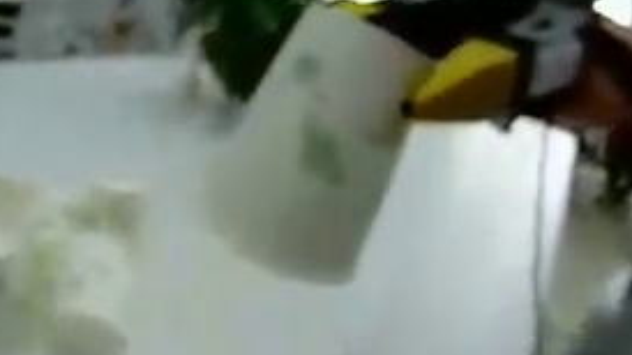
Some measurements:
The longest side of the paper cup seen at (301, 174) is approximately 86 millimeters.
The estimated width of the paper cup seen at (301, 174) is 54 millimeters.
